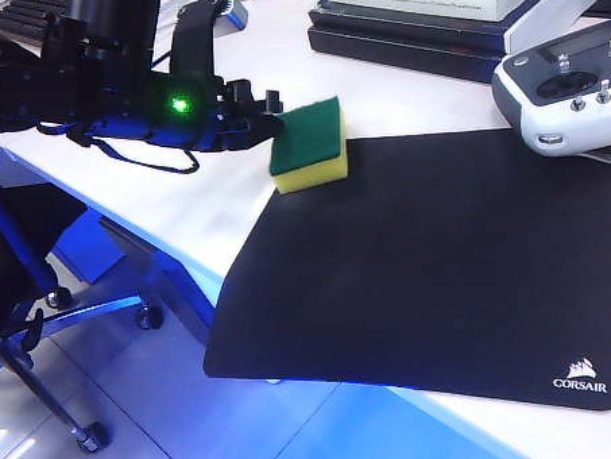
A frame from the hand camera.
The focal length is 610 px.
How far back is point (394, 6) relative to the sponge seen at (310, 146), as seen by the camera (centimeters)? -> Point (394, 6) sits 10.4 centimetres further back.
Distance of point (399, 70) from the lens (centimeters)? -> 68.6 centimetres, roughly.
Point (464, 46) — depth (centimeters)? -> Depth: 61.5 centimetres.
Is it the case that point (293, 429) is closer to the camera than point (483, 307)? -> no
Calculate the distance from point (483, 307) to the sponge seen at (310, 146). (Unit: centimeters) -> My estimate is 24.3 centimetres.
